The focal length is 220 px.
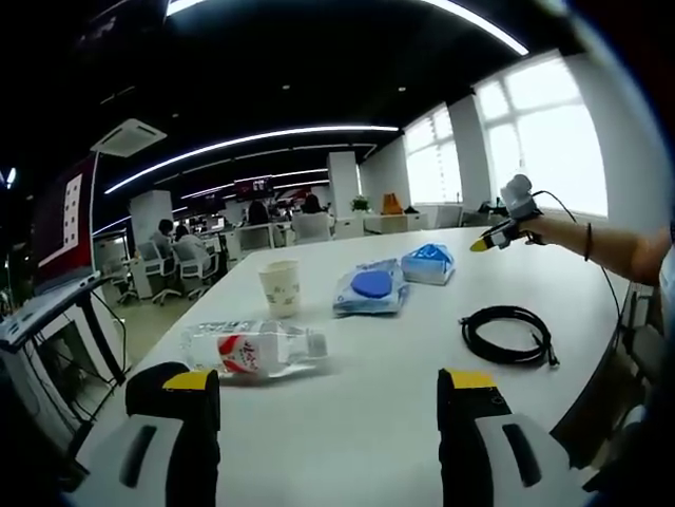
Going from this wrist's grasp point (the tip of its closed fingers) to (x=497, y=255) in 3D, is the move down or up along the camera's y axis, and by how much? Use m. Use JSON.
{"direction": "up", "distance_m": 0.089}

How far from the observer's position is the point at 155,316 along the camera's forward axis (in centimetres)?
214.6

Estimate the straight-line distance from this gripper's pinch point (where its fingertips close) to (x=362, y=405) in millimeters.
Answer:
94

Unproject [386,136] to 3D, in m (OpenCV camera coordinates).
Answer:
(1.210, -3.049, 4.523)

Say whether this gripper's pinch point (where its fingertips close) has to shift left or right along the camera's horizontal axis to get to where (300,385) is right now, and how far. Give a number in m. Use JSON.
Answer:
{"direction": "left", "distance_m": 0.034}

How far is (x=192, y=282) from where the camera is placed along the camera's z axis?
9.549 feet

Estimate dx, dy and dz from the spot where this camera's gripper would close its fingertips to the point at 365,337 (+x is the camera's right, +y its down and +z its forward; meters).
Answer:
(0.043, 0.044, 0.164)

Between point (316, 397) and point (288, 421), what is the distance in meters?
0.039

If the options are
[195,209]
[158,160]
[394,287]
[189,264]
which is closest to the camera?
[394,287]

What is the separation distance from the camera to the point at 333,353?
0.260 meters

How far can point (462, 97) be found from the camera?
221.0 centimetres

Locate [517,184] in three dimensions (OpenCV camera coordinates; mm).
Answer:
(334, -151, 286)

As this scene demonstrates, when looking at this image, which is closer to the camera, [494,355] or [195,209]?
[494,355]

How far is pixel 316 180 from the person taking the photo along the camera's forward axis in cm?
530.8

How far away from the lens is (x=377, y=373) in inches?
8.49

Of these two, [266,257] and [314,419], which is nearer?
[314,419]

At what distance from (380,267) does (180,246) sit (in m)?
3.161

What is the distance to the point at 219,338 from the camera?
0.208 metres

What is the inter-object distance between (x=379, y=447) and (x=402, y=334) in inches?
6.71

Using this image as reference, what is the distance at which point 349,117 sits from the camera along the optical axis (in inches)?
145.53

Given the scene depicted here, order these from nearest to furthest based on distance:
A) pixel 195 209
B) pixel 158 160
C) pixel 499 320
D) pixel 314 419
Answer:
pixel 314 419 → pixel 499 320 → pixel 158 160 → pixel 195 209

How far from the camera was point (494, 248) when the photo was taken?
66.2 cm

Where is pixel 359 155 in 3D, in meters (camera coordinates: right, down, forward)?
(0.640, -2.947, 5.414)

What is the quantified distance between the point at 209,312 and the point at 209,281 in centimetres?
305.7

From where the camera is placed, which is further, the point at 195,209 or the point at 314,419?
the point at 195,209

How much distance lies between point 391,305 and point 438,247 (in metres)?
0.229

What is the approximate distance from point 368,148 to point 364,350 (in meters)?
5.966
